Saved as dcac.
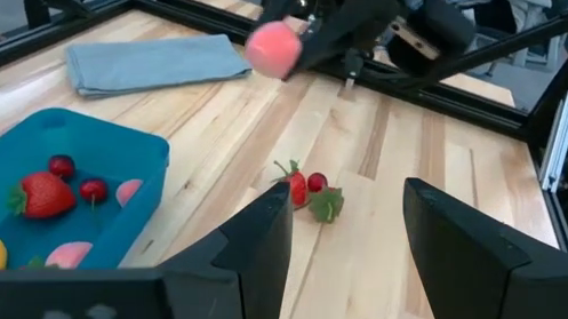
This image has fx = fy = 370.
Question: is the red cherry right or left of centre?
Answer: left

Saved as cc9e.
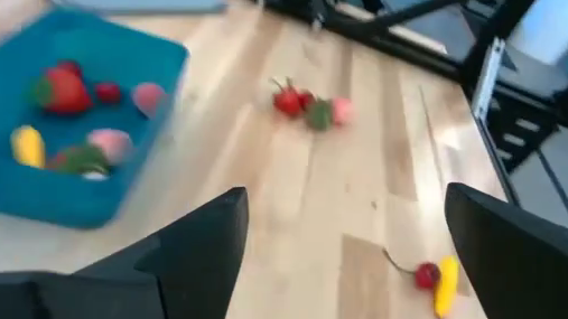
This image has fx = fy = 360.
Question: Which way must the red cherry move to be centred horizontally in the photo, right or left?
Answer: left

